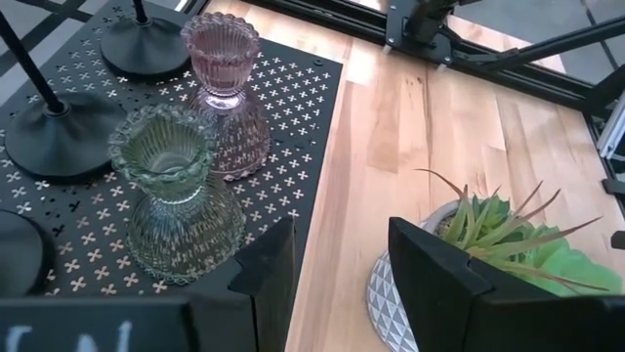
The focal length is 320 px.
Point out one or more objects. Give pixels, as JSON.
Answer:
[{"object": "pink glass cup", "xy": [227, 93]}, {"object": "green glass cup", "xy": [176, 196]}]

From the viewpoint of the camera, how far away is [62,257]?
0.173m

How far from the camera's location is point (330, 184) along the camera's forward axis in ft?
1.306

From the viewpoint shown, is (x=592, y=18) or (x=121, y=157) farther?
(x=592, y=18)

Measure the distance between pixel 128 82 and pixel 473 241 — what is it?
0.911 ft

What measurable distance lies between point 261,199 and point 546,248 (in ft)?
0.676

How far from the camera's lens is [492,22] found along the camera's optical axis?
246.0cm

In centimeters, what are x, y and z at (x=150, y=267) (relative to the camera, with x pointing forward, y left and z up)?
(17.3, 9.0, -4.9)

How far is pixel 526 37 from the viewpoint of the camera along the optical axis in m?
2.465

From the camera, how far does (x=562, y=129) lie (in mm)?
574

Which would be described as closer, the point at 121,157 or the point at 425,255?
the point at 425,255

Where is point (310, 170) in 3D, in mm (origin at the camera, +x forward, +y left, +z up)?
(237, 4, 6)

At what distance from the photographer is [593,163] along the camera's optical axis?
54.4cm

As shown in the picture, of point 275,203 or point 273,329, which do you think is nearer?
point 273,329

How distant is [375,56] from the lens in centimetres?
54.9

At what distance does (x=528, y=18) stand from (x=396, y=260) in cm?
342.1

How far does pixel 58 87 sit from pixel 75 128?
0.064 meters

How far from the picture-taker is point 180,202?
14.2 cm
